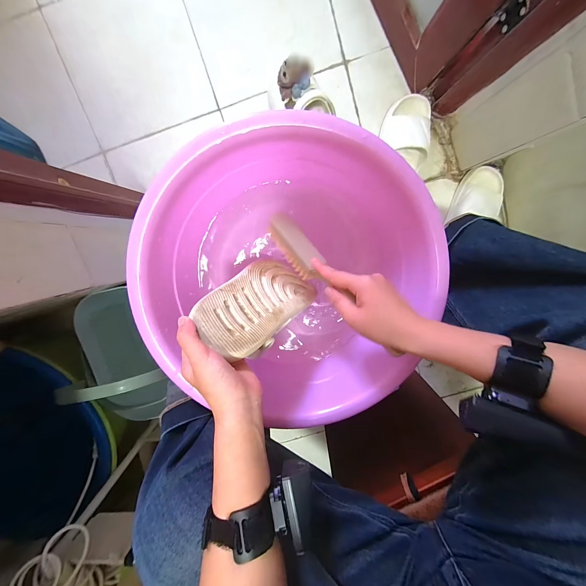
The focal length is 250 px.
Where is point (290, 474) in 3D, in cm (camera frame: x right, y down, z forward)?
(-0.3, 18.2, 25.1)

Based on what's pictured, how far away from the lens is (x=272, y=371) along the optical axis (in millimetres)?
442

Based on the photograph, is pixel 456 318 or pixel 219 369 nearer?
pixel 219 369

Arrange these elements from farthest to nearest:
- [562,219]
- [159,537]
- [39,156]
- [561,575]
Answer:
[39,156]
[562,219]
[561,575]
[159,537]

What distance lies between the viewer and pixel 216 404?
0.244 m

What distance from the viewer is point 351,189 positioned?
1.230 feet

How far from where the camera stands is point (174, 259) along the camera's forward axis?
0.374m

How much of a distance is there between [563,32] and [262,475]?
65.6 centimetres

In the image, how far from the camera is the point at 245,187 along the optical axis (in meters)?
0.419

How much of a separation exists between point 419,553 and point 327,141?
0.551m

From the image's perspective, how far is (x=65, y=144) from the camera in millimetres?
600

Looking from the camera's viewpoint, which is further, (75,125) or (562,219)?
(75,125)

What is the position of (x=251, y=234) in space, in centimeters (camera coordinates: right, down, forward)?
(-7.9, -11.1, 47.8)

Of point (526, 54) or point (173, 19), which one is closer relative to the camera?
point (526, 54)

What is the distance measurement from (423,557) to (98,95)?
41.51 inches

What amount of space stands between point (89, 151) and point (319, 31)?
0.603 m

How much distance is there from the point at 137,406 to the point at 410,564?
1.841 ft

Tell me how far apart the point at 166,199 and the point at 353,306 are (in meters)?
0.260

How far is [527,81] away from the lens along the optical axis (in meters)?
0.399

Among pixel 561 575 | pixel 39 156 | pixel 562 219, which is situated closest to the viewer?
pixel 561 575

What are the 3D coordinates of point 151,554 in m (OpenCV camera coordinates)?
(-0.133, 0.247, 0.237)

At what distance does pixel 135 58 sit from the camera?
0.572 m

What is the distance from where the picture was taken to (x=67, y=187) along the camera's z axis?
0.377 m
